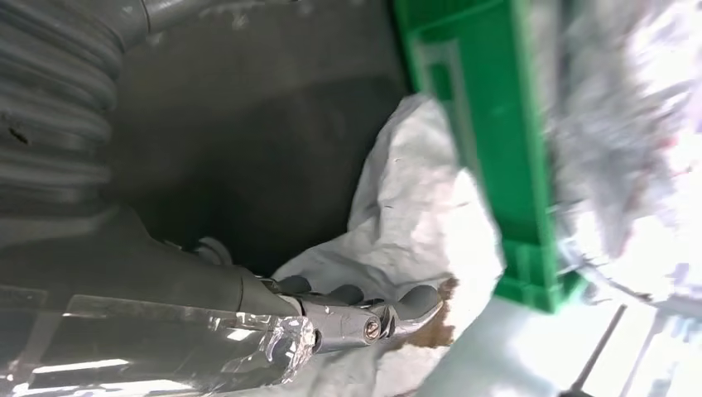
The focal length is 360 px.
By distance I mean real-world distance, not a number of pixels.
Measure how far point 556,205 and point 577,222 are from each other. 0.015 m
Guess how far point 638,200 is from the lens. 0.229 m
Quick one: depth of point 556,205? 0.219 m
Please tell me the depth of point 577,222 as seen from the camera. 0.214 m
